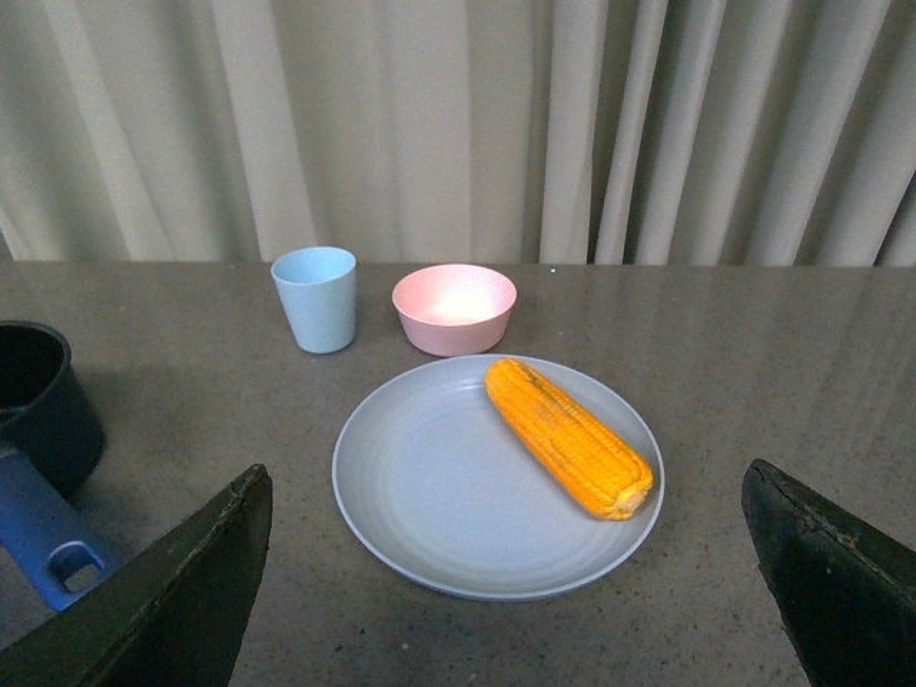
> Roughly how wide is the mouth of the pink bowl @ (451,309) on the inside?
10.8 centimeters
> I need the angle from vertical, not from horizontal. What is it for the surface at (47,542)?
79 deg
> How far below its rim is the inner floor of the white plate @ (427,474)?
2.4 centimeters
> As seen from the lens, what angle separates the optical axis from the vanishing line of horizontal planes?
33 deg
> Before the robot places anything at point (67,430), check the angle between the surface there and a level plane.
85 deg
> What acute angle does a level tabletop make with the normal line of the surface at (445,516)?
89 deg
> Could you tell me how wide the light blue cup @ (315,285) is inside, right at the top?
6.9 centimeters
